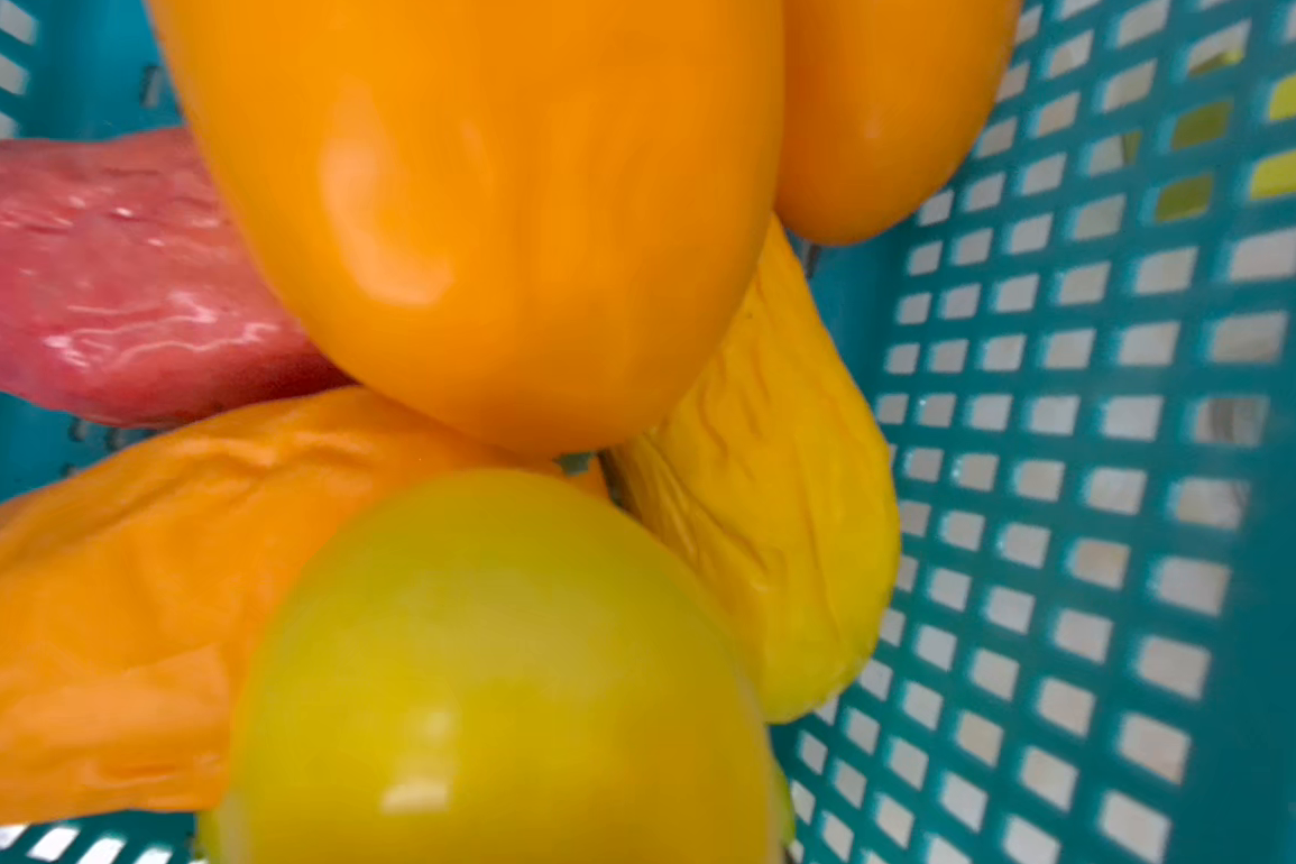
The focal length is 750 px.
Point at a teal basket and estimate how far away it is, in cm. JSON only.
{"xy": [1189, 336], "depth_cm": 10.3}
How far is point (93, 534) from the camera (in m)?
0.10
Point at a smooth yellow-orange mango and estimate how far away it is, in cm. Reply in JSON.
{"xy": [465, 14], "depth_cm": 6.5}
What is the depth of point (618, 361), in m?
0.08
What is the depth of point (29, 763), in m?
0.10
